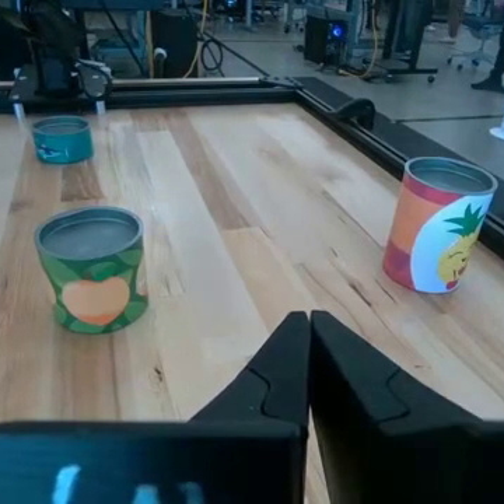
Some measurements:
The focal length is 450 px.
Side to side, the width of the small blue can at column 60, row 133 is about 6.0 cm.
The scene depth at the small blue can at column 60, row 133 is 49.7 cm.
